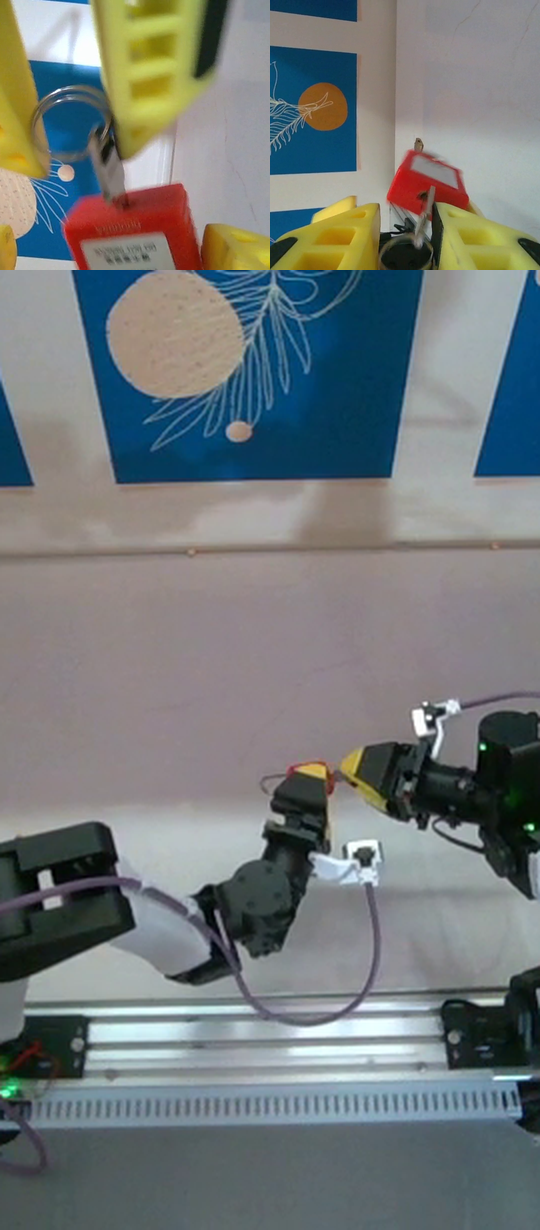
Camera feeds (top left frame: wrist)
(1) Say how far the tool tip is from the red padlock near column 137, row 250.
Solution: About 1.2 centimeters
